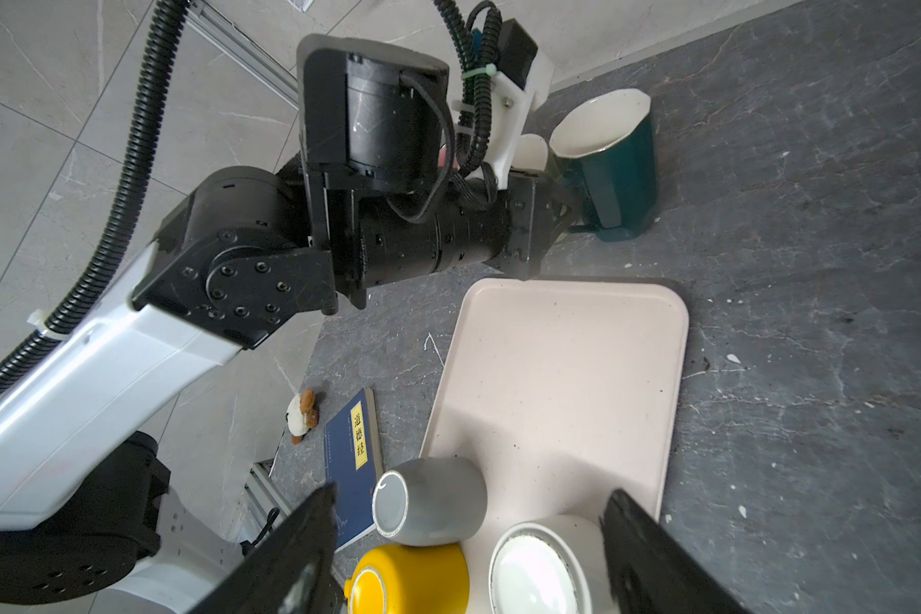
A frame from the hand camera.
Toward the beige tray at 557,393, the teal mug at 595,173 must move in the image in this vertical direction: down.
The correct sideways move for the gripper to line up with the teal mug is to the right.
To avoid the beige tray at 557,393, the gripper should sidestep left.
